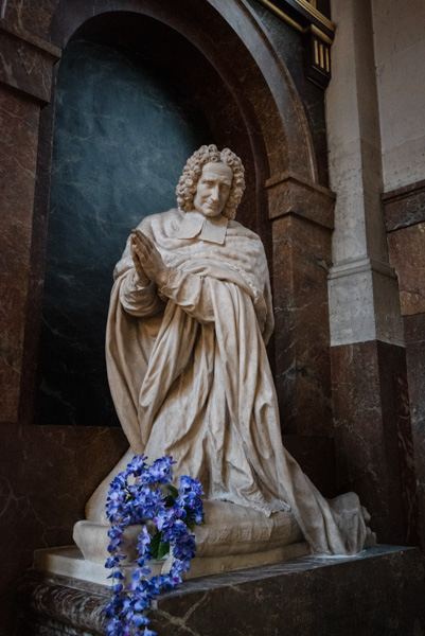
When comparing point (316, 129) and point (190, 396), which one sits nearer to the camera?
point (190, 396)

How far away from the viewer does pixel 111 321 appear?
10.8 ft

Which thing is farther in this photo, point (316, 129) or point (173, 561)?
point (316, 129)

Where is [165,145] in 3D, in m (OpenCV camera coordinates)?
(-0.40, -1.47, 5.24)

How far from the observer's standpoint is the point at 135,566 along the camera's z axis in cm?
235

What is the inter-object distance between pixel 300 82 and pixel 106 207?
7.03 feet

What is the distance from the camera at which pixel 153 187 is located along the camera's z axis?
507 centimetres

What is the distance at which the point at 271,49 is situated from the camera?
5.23m

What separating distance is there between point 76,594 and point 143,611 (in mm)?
435

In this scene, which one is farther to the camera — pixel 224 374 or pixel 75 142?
pixel 75 142

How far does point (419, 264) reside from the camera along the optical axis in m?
4.97

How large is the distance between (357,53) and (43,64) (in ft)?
10.2

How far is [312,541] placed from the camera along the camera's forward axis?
10.1 ft

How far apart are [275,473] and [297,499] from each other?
0.59ft

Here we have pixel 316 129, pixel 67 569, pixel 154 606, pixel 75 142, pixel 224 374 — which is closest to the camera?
pixel 154 606

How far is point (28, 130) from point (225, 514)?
2.36 metres

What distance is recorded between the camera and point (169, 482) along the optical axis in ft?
8.54

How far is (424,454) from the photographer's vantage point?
183 inches

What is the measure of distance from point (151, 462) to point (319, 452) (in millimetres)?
1902

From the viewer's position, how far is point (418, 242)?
5004 mm

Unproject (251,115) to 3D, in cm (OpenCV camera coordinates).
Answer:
(34, -176, 532)

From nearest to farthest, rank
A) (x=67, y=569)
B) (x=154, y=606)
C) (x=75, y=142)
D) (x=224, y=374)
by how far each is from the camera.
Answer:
(x=154, y=606) < (x=67, y=569) < (x=224, y=374) < (x=75, y=142)

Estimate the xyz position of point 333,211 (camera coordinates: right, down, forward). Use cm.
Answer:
(105, -92, 531)
